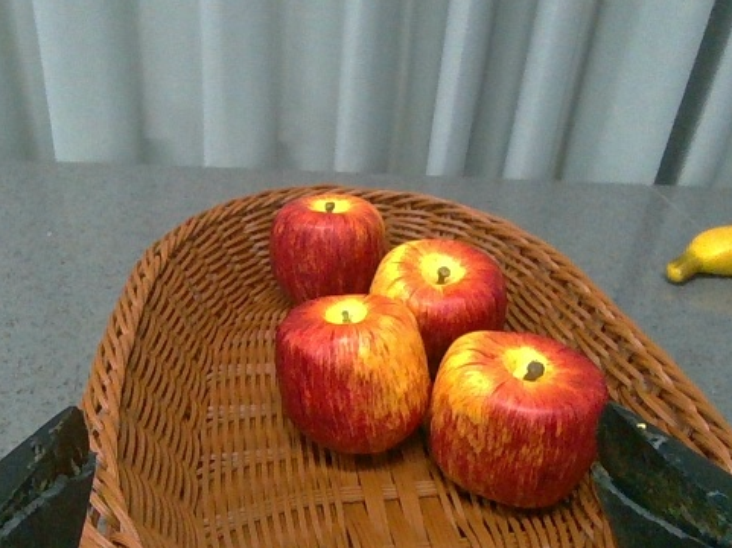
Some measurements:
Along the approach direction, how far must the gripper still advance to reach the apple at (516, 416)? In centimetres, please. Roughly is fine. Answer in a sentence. Counting only the direction the gripper points, the apple at (516, 416) is ahead of the jaw tips by 9 centimetres.
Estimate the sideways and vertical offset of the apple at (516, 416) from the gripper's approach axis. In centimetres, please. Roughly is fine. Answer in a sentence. In the tool frame, pointing the fingers straight at the apple at (516, 416) calls for a shift of 8 centimetres to the right and 9 centimetres down.
